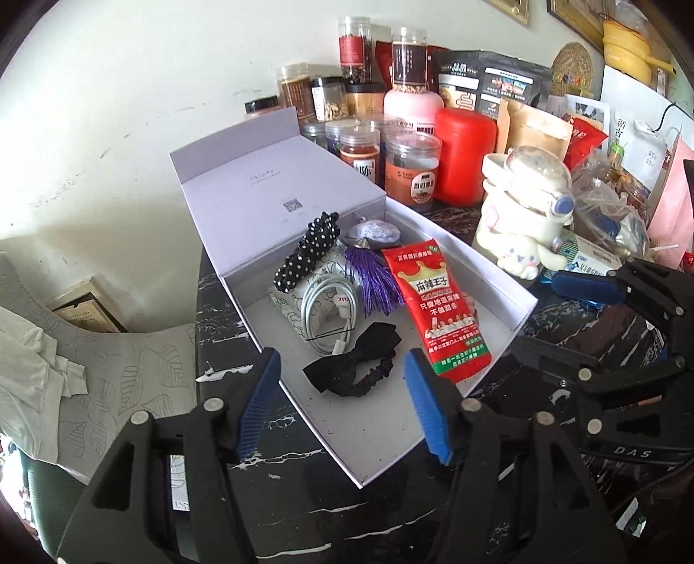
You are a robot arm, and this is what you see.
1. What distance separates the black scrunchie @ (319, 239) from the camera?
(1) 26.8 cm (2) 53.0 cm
1
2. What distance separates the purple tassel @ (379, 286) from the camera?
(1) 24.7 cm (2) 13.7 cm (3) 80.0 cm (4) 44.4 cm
1
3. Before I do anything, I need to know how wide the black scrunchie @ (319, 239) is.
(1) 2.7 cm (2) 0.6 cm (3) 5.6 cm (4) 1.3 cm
1
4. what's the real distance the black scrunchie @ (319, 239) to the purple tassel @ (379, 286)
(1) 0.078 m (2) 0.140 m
1
